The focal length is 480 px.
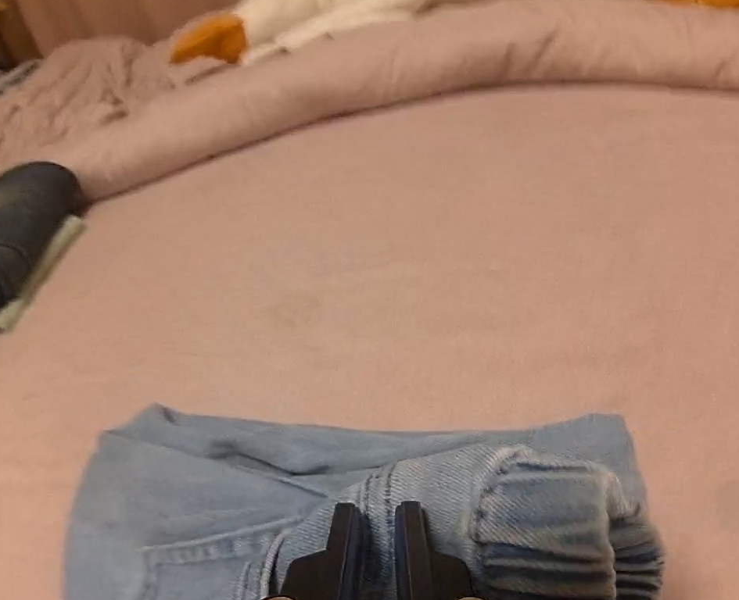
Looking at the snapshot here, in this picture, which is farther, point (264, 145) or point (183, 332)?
point (264, 145)

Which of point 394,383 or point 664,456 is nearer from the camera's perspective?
point 664,456

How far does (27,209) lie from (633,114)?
2.035ft

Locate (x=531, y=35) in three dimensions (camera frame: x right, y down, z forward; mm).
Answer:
(153, -272, 410)

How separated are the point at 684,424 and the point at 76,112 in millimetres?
1130

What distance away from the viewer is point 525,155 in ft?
1.089

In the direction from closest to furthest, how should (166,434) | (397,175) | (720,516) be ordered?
(720,516) → (166,434) → (397,175)

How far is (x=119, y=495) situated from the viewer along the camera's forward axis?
163mm

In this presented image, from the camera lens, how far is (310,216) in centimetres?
34.7

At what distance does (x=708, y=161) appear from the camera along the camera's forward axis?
0.912 feet

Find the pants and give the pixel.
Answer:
[235,523]

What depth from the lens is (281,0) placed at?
25.69 inches

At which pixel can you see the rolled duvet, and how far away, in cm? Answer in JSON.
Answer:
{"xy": [548, 55], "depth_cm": 41.1}

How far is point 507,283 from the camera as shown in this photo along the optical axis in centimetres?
23.8

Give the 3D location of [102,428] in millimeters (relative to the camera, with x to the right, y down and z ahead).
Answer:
(-160, 69, 247)

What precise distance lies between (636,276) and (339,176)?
0.798 ft

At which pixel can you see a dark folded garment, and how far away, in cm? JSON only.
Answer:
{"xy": [1, 226], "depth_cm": 41.7}

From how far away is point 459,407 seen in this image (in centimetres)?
19.1

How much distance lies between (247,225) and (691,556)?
0.352 meters

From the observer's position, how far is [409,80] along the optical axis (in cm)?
45.1
